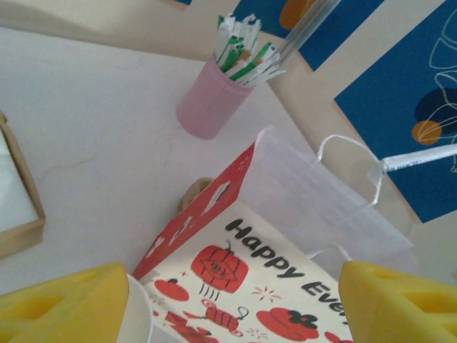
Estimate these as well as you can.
### Along the gripper's forward direction, how far do the fingertips have left to the bag at x=243, y=271? Tell me briefly.
Approx. 9.7 cm.

### how much left or right till im lined up with the bag at x=243, y=271
Tell me briefly.
That's 0.9 cm right.

